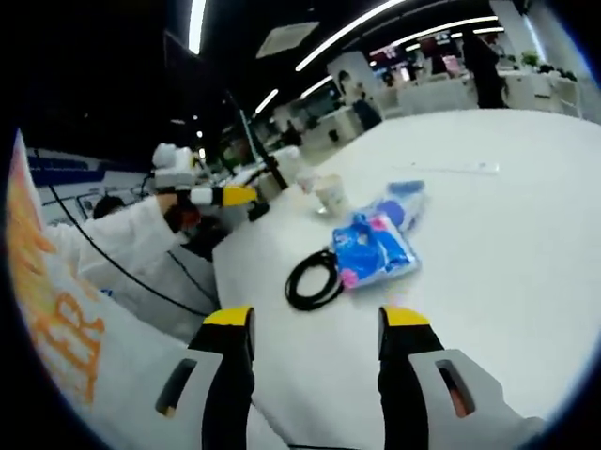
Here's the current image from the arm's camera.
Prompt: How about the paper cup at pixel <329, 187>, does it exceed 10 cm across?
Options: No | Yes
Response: No

